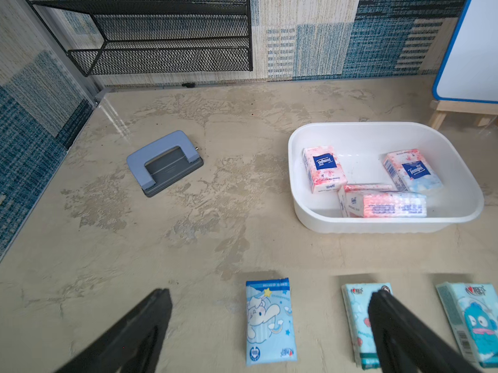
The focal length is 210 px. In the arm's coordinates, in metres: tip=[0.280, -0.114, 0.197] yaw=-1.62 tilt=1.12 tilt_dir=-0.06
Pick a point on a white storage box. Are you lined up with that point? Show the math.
White storage box: pixel (363, 141)
Where the gripper would land if it went straight down: (269, 328)
Error right in the picture ≈ 0.157 m
Error up in the picture ≈ 0.245 m
Picture right, in the arm's axes = (cos(yaw), sin(yaw)) = (cos(-1.62), sin(-1.62)) = (-0.049, -0.999)
Picture up, in the arm's axes = (-sin(yaw), cos(yaw)) = (0.999, -0.049)
Move = error right · picture right + error up · picture up = 0.157 · (-0.049, -0.999) + 0.245 · (0.999, -0.049) = (0.237, -0.169) m
Target = tip + move = (0.280, -0.114) + (0.237, -0.169) = (0.517, -0.283) m
Length of the move = √(0.237² + (-0.169)²) = 0.291 m
Lined up (within 0.02 m)? 0.291 ≥ 0.02, so no
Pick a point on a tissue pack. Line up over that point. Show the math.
Tissue pack: pixel (489, 343)
Where the gripper would land if it went straight down: (269, 328)
Error right in the picture ≈ 0.218 m
Error up in the picture ≈ -0.012 m
Picture right, in the arm's axes = (cos(yaw), sin(yaw)) = (cos(-1.62), sin(-1.62)) = (-0.049, -0.999)
Picture up, in the arm's axes = (-sin(yaw), cos(yaw)) = (0.999, -0.049)
Move = error right · picture right + error up · picture up = 0.218 · (-0.049, -0.999) + (-0.012) · (0.999, -0.049) = (-0.023, -0.217) m
Target = tip + move = (0.280, -0.114) + (-0.023, -0.217) = (0.257, -0.331) m
Length of the move = √((-0.023)² + (-0.217)²) = 0.218 m
Already lined up (within 0.02 m)? 0.218 ≥ 0.02, so no
